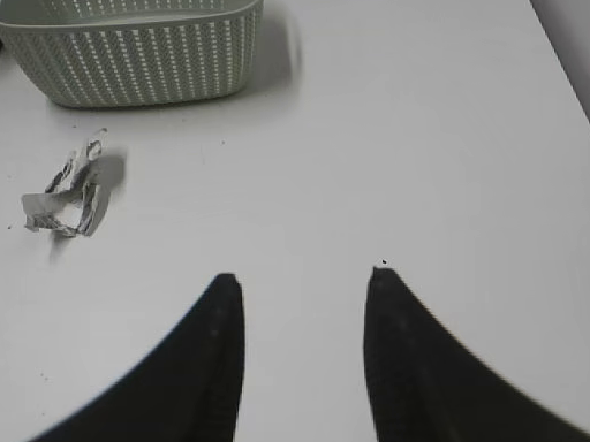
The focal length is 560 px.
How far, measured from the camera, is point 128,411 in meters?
0.07

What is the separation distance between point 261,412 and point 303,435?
0.090ft

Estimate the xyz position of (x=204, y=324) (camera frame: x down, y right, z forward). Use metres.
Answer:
(0.017, -0.015, 0.095)

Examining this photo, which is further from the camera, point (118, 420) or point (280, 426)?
point (280, 426)

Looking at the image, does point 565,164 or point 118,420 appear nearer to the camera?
point 118,420

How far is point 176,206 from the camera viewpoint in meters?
0.41

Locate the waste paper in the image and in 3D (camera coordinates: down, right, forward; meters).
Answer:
(67, 191), at (-0.021, -0.160, 0.406)

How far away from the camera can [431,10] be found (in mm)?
550

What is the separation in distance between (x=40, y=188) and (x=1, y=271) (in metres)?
0.07

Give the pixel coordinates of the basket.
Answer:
(126,20)

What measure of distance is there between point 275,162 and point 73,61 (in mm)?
166

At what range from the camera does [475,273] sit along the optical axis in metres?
0.38

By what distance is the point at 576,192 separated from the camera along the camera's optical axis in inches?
16.51

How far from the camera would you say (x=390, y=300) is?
10.2 cm

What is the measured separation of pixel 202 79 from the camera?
450mm

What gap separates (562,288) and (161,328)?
262 mm

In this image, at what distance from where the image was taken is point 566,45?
52.6 centimetres

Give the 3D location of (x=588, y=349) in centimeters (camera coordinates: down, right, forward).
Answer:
(7.9, 18.2, 35.1)

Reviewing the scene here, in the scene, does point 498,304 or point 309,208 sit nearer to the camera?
point 498,304
